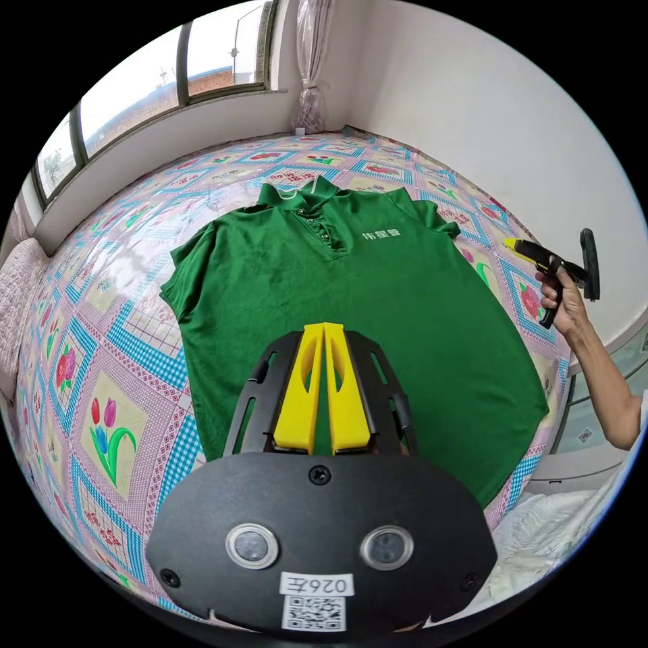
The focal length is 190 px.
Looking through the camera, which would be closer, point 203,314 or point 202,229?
point 203,314

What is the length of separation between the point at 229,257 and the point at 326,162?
0.67m

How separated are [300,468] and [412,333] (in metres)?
0.27

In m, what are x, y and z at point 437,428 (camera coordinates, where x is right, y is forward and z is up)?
(0.149, 0.210, -0.134)

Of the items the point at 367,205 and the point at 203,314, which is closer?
the point at 203,314

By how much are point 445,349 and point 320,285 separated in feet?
0.74

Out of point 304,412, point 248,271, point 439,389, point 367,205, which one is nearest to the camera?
point 304,412

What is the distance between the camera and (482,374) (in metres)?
0.25

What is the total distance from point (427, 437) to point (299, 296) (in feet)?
0.89

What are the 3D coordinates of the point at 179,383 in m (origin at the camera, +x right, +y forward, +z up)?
(-0.210, 0.216, -0.077)

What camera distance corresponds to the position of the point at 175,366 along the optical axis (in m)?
0.23

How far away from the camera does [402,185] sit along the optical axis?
0.53 meters

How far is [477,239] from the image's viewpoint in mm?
425

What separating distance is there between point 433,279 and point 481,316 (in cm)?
12.5

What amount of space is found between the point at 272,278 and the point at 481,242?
60.0 cm

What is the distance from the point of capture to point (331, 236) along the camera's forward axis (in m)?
0.35

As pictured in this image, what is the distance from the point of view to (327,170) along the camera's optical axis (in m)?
0.56

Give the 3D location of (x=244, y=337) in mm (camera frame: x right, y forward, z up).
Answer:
(-115, 251, -12)

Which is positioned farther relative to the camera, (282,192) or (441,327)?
(282,192)

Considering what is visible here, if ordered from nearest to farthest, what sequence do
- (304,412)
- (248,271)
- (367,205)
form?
(304,412) < (248,271) < (367,205)

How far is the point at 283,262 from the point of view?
1.038 feet

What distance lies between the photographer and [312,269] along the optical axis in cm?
31.5

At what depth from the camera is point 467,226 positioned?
0.45 meters
